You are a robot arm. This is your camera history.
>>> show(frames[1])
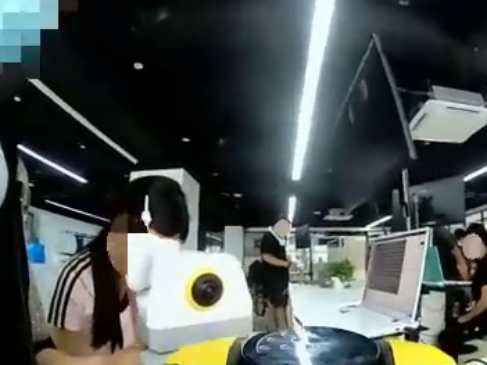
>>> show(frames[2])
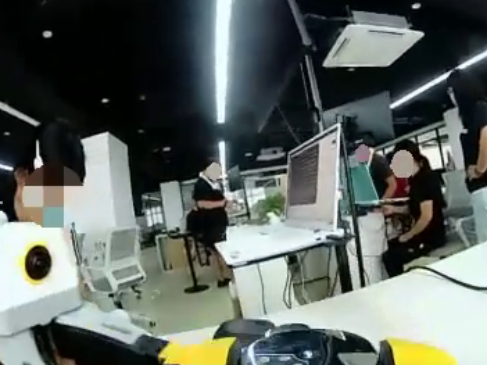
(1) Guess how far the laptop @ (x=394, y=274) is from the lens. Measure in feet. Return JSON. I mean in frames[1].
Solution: {"answer_ft": 2.3}
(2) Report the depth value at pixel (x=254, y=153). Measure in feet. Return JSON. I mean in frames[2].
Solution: {"answer_ft": 19.1}
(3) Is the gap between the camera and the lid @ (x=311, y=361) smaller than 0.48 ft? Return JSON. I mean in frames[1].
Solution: {"answer": true}
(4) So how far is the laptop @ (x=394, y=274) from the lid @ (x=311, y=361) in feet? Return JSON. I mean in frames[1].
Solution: {"answer_ft": 2.5}
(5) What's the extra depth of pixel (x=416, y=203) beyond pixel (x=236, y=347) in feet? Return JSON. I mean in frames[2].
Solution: {"answer_ft": 5.3}
